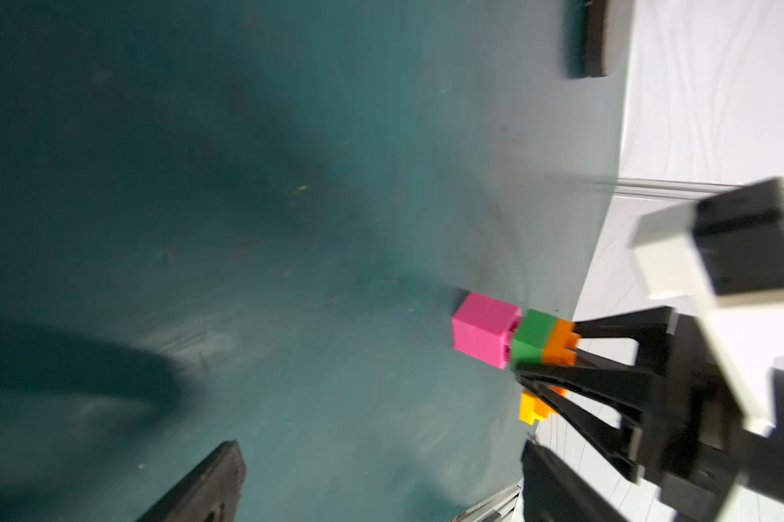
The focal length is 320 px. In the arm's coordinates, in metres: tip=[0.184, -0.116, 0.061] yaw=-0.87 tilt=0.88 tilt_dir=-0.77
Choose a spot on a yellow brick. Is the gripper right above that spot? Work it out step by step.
Yellow brick: pixel (534, 408)
Going straight down, the gripper lands at: (283, 384)
Error right in the picture ≈ 0.153 m
Error up in the picture ≈ -0.084 m
Picture right, in the arm's axes = (cos(yaw), sin(yaw)) = (cos(-0.87), sin(-0.87)) = (0.645, -0.764)
Picture up, in the arm's axes = (-sin(yaw), cos(yaw)) = (0.764, 0.645)
Move = error right · picture right + error up · picture up = 0.153 · (0.645, -0.764) + (-0.084) · (0.764, 0.645) = (0.035, -0.171) m
New position = tip + move = (0.184, -0.116) + (0.035, -0.171) = (0.219, -0.287) m
Length of the move = √(0.035² + (-0.171)²) = 0.175 m
Lined up (within 0.02 m)? 0.175 ≥ 0.02, so no
